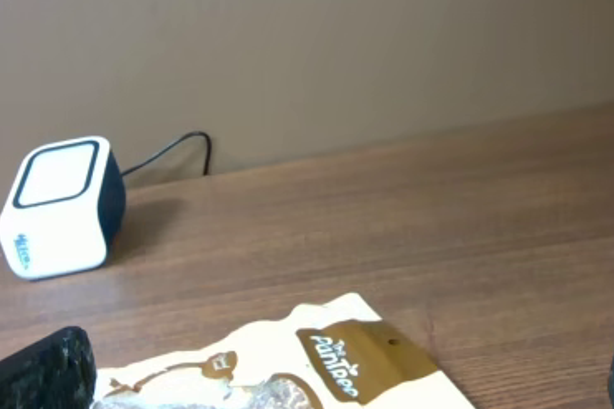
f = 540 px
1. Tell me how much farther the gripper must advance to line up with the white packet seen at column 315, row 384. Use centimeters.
About 14.2 cm.
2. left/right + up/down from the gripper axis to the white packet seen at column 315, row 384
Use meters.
Move the gripper 0.021 m to the left and 0.163 m down.
